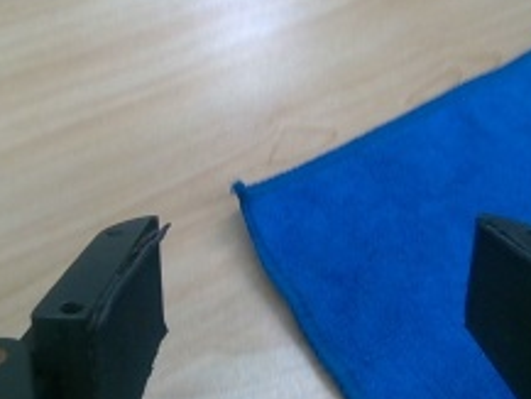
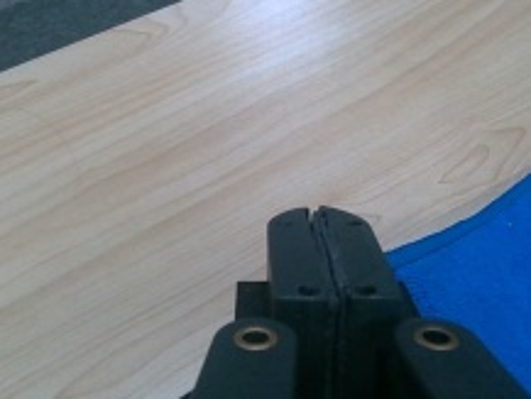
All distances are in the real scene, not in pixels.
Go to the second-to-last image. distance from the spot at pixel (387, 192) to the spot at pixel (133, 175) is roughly 0.091m
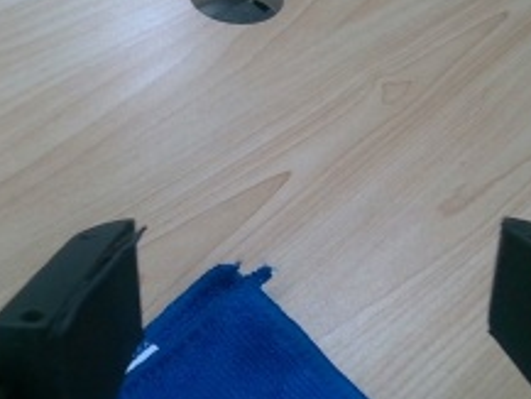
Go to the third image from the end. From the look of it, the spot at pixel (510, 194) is 0.199m from the camera.
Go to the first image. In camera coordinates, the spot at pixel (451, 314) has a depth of 0.167m.
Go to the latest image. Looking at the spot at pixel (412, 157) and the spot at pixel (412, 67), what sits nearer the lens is the spot at pixel (412, 157).
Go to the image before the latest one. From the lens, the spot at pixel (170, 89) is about 0.289m away.
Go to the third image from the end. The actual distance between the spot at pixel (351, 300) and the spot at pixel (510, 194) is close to 0.080m.
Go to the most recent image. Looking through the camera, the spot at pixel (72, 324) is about 0.071m away.
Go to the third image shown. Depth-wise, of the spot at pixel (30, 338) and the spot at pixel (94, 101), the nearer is the spot at pixel (30, 338).
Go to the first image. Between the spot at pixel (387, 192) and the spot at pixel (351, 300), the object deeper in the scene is the spot at pixel (387, 192).
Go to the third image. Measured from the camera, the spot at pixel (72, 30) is 0.253m away.
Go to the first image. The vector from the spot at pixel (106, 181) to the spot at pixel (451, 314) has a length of 0.123m.
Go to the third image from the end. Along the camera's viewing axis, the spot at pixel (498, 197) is 0.198m out.
